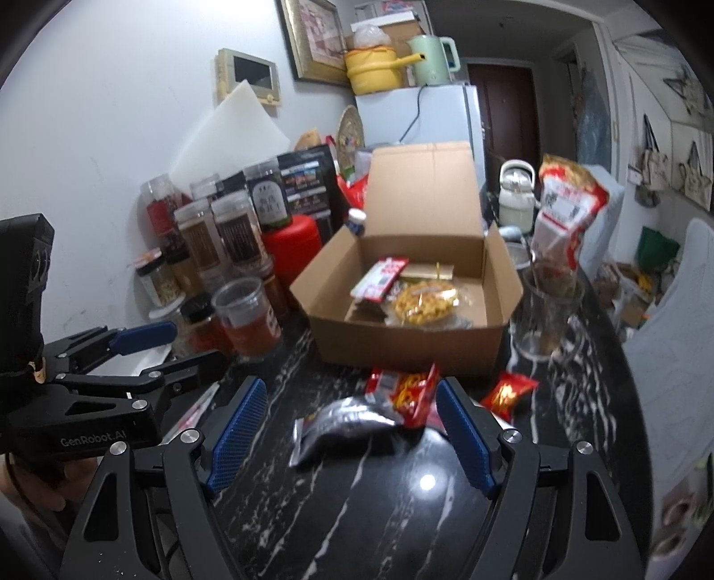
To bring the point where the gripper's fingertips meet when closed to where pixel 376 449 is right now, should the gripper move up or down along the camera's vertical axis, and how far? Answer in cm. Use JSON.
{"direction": "down", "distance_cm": 11.9}

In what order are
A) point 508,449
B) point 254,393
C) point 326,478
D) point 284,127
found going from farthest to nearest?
point 284,127, point 326,478, point 254,393, point 508,449

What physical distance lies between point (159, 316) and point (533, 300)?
536 mm

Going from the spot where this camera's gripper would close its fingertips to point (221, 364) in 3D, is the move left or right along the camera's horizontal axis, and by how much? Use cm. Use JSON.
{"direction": "left", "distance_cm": 7.7}

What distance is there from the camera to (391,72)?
801 millimetres

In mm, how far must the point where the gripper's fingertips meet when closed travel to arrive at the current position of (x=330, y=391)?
228

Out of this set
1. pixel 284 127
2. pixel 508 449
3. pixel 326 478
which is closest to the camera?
pixel 508 449

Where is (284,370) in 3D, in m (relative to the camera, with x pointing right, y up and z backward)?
(-0.098, -0.096, -0.387)

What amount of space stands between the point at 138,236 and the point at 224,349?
0.846 ft

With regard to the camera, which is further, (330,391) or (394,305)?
(394,305)

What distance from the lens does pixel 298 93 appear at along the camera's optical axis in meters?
0.711

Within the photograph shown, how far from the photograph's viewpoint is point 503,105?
2.497 metres

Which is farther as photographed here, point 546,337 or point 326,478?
point 546,337

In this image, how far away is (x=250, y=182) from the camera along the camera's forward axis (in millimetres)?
377

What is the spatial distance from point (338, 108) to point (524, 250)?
98.3 centimetres

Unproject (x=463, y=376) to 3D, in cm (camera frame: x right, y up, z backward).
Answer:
(14.2, -9.1, -31.9)

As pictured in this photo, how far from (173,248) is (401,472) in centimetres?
47.7

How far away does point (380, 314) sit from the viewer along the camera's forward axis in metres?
0.443

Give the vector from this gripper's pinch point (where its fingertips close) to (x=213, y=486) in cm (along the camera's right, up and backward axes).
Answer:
(-4.1, -1.6, 7.0)

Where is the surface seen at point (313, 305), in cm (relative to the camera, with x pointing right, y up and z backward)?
(-4.9, -0.1, -35.5)

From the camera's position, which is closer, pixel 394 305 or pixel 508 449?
pixel 508 449

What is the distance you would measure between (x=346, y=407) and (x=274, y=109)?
2.600ft

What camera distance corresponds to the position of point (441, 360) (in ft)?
1.015

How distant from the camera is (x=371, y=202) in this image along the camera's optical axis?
0.524m

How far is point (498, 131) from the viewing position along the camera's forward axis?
2.753m

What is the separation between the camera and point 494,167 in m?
1.020

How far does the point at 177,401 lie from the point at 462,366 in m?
0.415
